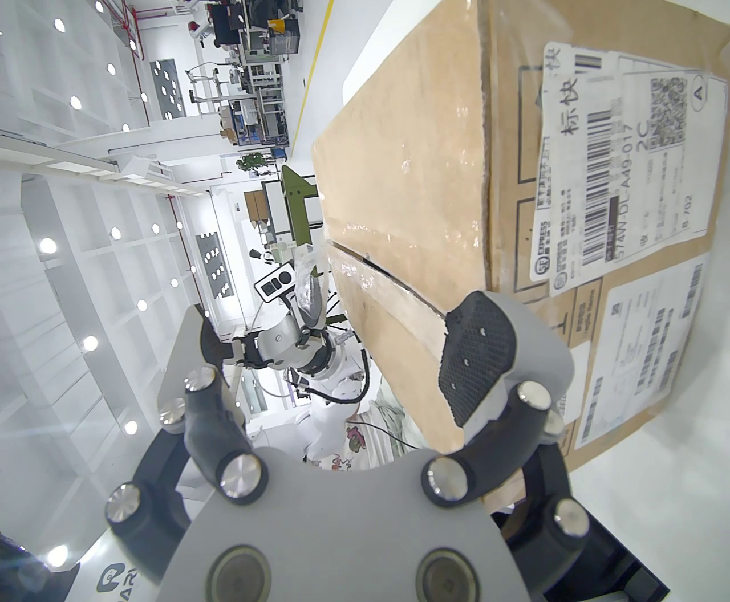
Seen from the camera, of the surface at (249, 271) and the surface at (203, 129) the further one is the surface at (249, 271).
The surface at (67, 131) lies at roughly 3.8 meters from the camera.
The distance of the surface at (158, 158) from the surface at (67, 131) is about 1.4 meters.
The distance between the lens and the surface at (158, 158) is 5.0 meters.
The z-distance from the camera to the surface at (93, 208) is 4.4 meters.
